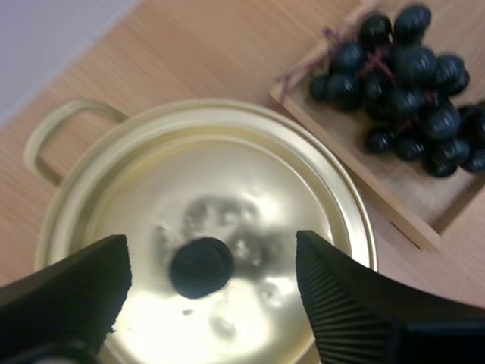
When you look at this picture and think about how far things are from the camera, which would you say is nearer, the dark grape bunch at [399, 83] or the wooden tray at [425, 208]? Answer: The dark grape bunch.
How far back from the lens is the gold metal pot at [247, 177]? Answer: ~6.1 inches.
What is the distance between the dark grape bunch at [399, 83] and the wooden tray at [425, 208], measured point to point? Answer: ~3.8 inches.
